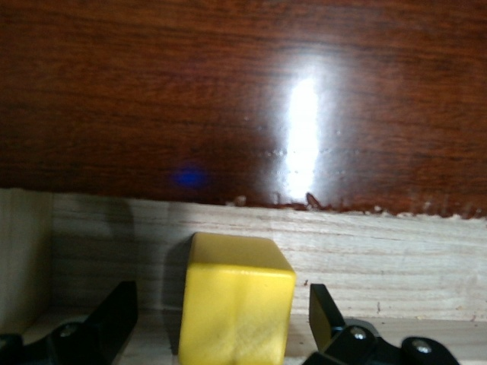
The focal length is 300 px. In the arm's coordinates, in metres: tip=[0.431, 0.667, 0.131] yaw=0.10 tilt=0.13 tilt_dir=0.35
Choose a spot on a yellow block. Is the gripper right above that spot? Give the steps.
Yellow block: pixel (240, 280)
Spot straight below the gripper: (226, 290)
Error right in the picture ≈ 0.005 m
Error up in the picture ≈ 0.019 m
Picture right, in the arm's axes = (cos(yaw), sin(yaw)) = (cos(0.10), sin(0.10)) = (0.995, 0.100)
Picture up, in the arm's axes = (-sin(yaw), cos(yaw)) = (-0.100, 0.995)
Move = error right · picture right + error up · picture up = 0.005 · (0.995, 0.100) + 0.019 · (-0.100, 0.995) = (0.003, 0.019) m
Target = tip + move = (0.431, 0.667) + (0.003, 0.019) = (0.434, 0.686) m
Distance to move = √(0.003² + 0.019²) = 0.019 m
Lined up (within 0.02 m)? 0.019 < 0.02, so yes
